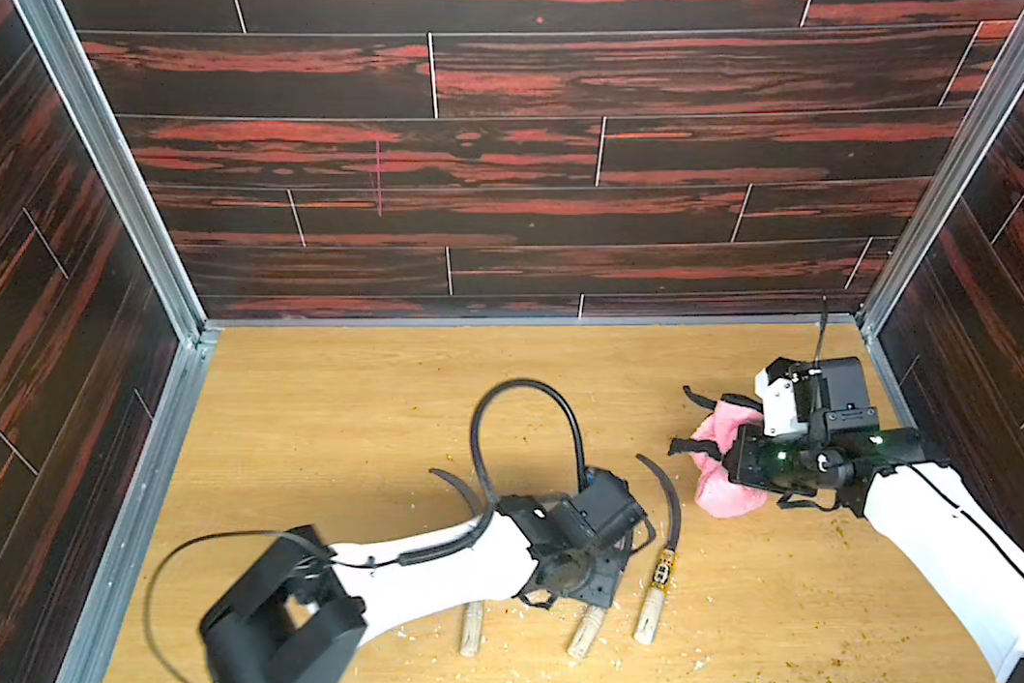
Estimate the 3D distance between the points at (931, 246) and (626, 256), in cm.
46.9
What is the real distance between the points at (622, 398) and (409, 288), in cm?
40.2
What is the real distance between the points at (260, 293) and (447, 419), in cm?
40.0
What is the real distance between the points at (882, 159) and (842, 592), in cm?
60.7
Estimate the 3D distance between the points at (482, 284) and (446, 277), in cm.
6.1
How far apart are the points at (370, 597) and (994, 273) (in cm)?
93.0
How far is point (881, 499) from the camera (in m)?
0.573
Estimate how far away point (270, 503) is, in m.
1.012
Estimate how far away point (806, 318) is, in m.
1.251
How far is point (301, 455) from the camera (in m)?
1.064
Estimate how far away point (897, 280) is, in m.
1.166
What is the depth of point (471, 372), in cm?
116.3
